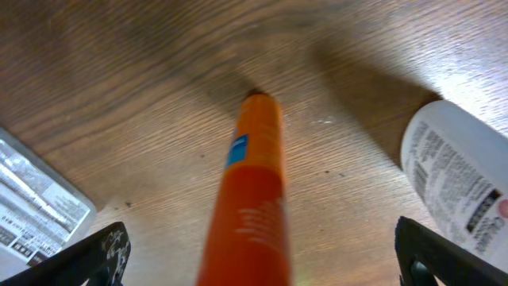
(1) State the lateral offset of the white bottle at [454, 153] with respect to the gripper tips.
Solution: 9.6 cm to the right, approximately.
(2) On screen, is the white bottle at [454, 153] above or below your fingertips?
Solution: In the image, the white bottle at [454, 153] is above the fingertips.
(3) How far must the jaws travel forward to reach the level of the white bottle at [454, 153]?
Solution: Roughly 3.7 cm.
